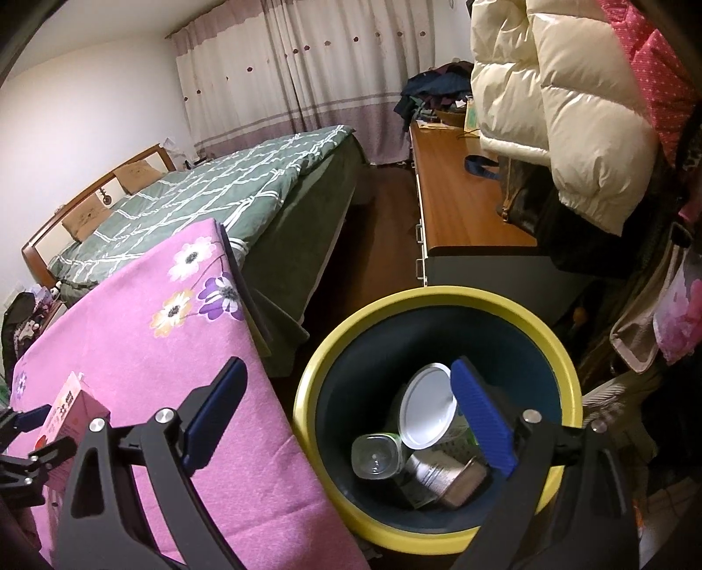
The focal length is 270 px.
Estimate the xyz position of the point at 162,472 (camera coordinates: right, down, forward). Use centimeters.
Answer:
(-4.7, 4.6, 4.3)

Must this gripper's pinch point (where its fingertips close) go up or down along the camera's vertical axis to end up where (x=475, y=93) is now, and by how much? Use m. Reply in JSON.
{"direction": "up", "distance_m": 0.296}

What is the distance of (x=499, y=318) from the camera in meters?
0.23

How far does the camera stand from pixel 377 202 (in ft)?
6.87

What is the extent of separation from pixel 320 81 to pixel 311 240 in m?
2.20

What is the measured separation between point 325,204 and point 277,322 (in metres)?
0.67

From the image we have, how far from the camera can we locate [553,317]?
54.3cm

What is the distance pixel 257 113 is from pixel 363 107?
119.7cm

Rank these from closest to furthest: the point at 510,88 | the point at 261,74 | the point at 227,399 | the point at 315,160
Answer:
the point at 227,399, the point at 510,88, the point at 315,160, the point at 261,74

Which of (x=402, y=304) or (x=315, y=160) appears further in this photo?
(x=315, y=160)

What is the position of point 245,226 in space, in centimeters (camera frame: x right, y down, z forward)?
(-30.0, -18.1, 74.1)

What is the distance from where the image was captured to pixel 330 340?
9.37 inches

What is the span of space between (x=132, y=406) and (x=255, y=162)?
1.64 m

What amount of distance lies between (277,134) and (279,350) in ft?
8.73

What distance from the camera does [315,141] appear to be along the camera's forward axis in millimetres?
1513

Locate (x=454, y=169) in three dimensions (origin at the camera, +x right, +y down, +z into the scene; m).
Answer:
(0.371, -0.410, 0.820)

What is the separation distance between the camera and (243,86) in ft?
7.26

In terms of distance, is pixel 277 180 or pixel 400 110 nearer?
pixel 277 180

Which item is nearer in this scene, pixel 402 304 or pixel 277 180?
pixel 402 304

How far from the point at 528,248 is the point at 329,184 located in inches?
40.82

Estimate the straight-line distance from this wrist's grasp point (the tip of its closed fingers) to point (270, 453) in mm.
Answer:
76

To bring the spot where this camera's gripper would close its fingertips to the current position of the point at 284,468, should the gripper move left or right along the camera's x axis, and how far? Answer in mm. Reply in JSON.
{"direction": "left", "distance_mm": 37}

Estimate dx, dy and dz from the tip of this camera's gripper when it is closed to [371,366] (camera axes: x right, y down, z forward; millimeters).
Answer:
(23, 44, 138)

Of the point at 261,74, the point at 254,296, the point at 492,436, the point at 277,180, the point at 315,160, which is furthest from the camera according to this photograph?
the point at 261,74

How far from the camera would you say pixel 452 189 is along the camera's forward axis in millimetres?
708

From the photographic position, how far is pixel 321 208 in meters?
1.17

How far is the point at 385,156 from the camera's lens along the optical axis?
100.44 inches
